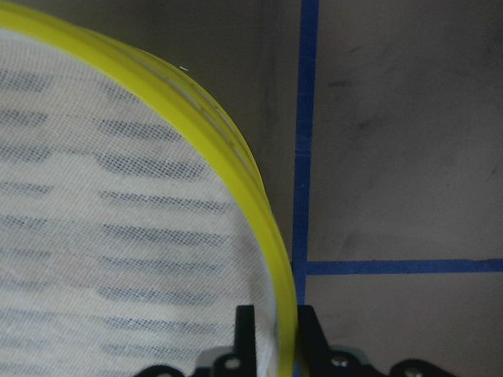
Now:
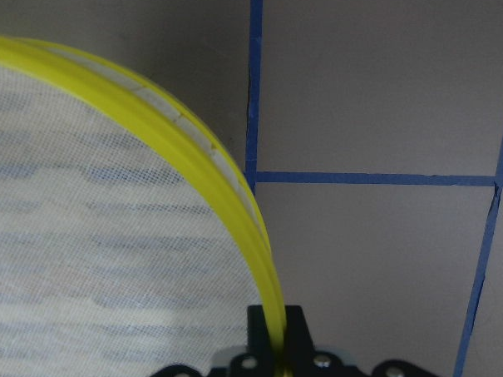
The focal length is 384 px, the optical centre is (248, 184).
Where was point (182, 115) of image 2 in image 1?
moved
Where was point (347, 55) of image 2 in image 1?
out of view
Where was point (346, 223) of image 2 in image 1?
out of view
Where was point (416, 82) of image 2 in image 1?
out of view
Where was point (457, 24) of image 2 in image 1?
out of view
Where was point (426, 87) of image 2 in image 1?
out of view
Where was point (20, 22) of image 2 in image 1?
[389, 78]
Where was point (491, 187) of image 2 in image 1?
out of view
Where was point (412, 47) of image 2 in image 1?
out of view
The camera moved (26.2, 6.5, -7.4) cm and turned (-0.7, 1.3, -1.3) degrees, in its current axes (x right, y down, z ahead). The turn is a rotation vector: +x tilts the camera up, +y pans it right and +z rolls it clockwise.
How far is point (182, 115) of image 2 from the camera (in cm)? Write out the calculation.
Match in image 1: it moved, so can't triangulate
Depth by eye: about 12.5 cm
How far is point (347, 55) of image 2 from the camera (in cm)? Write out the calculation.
Match in image 1: out of view, so can't triangulate
Depth by eye: about 32.4 cm
